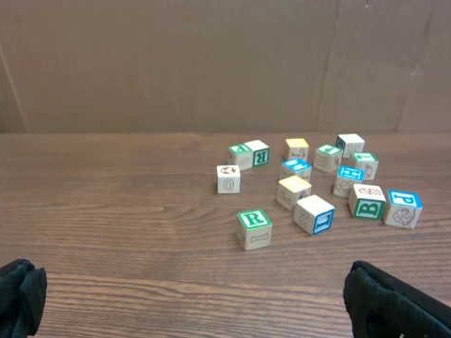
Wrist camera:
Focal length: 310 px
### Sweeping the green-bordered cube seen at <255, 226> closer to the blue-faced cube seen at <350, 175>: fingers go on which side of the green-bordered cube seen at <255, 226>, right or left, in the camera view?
Left

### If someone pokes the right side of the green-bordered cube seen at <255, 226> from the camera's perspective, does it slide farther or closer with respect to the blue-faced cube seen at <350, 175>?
Farther

